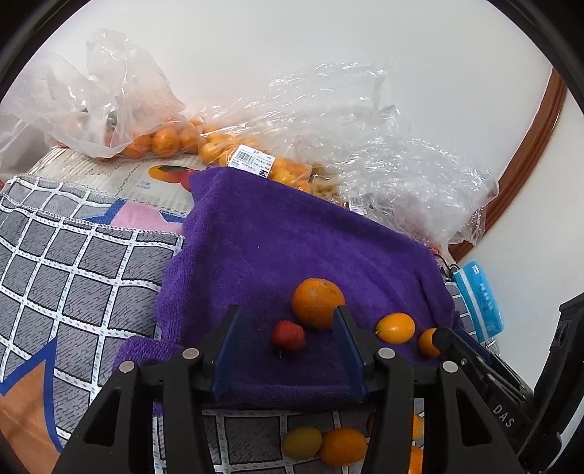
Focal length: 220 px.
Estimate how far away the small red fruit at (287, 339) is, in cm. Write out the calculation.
Actual size ≈ 1.8 cm
Edges: (284, 349), (295, 323)
Size in the image = √((295 − 284)² + (349 − 323)²) = 28 px
Distance from the camera = focal length × actual size ÷ size in the image = 220 × 1.8 ÷ 28 = 14.1 cm
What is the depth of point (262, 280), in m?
0.184
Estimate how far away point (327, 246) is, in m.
0.254
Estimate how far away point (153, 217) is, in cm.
17.6
